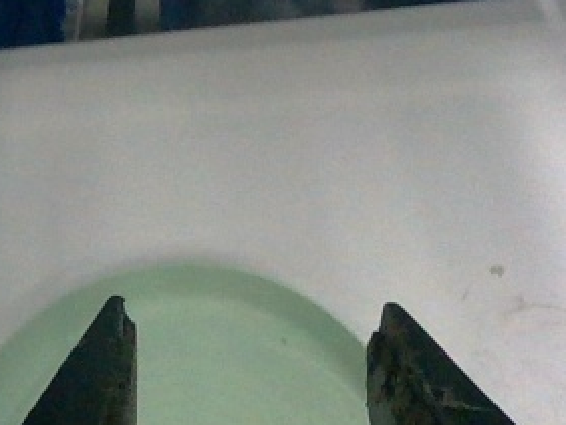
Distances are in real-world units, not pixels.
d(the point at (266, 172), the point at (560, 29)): 19.2cm
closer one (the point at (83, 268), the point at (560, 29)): the point at (83, 268)
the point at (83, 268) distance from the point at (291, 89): 14.9cm
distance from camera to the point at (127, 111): 42.5cm
